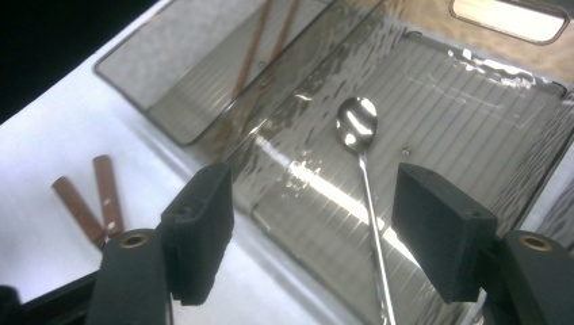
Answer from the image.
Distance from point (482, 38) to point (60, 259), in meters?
0.448 meters
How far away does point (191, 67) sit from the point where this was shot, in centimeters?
35.3 centimeters
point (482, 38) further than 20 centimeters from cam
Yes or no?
Yes
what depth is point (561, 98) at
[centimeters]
24.6 centimeters
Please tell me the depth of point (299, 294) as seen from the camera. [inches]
8.7 inches
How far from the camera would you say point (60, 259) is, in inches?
10.9 inches
